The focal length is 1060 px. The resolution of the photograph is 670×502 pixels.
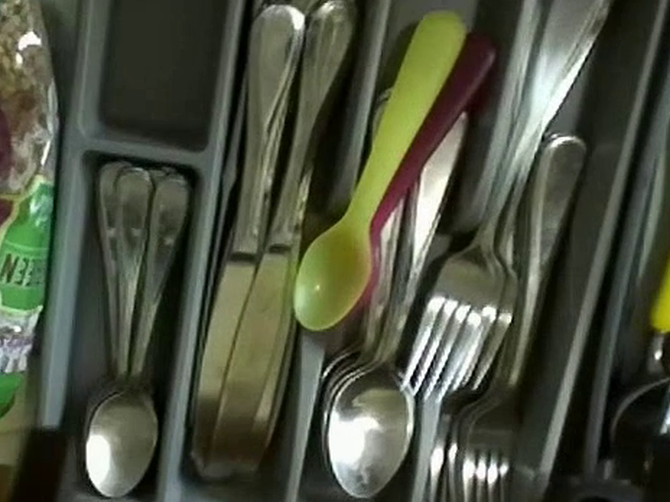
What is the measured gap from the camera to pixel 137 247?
1.737 feet

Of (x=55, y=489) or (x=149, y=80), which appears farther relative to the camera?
(x=149, y=80)

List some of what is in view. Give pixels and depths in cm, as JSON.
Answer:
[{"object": "grey compartmented plastic tray", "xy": [159, 22], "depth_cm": 50.7}, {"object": "maroon utensil", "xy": [445, 110], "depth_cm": 51.8}]

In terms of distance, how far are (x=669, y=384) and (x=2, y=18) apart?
35.0cm

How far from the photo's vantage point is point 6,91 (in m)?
0.458

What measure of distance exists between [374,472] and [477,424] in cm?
6.1

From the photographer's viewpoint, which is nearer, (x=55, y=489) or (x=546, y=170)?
(x=55, y=489)

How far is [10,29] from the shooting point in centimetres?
45.3

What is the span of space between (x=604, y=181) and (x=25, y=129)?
267mm

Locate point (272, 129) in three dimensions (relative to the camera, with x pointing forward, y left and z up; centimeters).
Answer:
(51.3, 3.1, 5.8)

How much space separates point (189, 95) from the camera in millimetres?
514

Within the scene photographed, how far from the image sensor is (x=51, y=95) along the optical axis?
468 mm

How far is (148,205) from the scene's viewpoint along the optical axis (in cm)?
52.8

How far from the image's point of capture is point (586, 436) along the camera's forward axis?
53.1 centimetres

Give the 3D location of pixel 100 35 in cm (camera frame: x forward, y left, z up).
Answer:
(50.0, 11.1, 10.2)

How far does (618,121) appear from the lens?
1.706ft

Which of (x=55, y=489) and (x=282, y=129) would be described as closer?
(x=55, y=489)

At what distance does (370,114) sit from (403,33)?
0.040 metres
